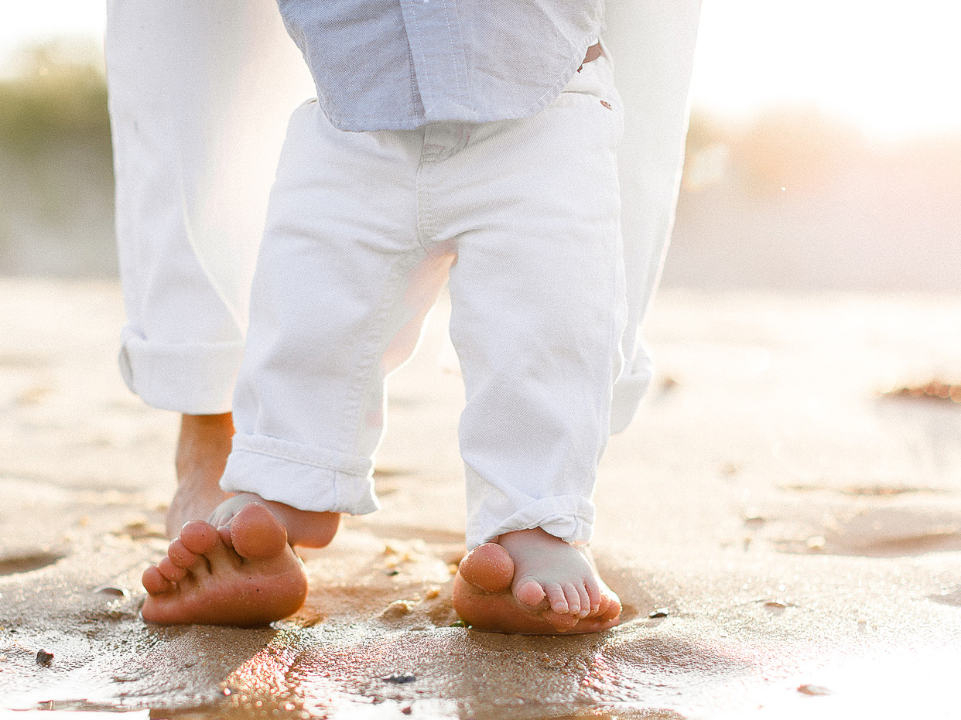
[request] What is the depth value of the white jeans @ 388,279? Write numbers in words.
[reply] one hundred one centimetres
[request] Tell me how far it is between the rolled pant cuff @ 300,476 and the white jeans @ 388,279. Write numbers in words.
[reply] thirteen centimetres
[request] distance from camera to the rolled pant cuff @ 300,476? Write numbers in words.
[reply] one hundred two centimetres
[request] Depth estimate for the spot at pixel 360,25, please. Write numbers in words.
[reply] ninety-nine centimetres
[request] At what distance from the camera does the spot at pixel 237,619 appear? Write numbers in words.
[reply] ninety-eight centimetres
[request] What's the range from the camera to the spot at pixel 290,424? Write numbers in words.
[reply] one hundred two centimetres
[request] Checking: how far is the spot at pixel 262,596 from my camera right now? Write numbers in words.
[reply] ninety-seven centimetres
